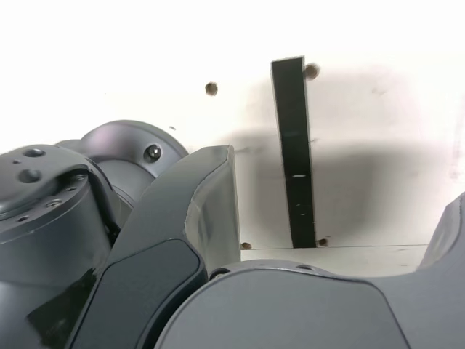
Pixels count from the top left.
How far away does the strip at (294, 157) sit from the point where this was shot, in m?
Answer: around 0.202 m
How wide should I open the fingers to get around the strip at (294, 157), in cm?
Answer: around 1.9 cm
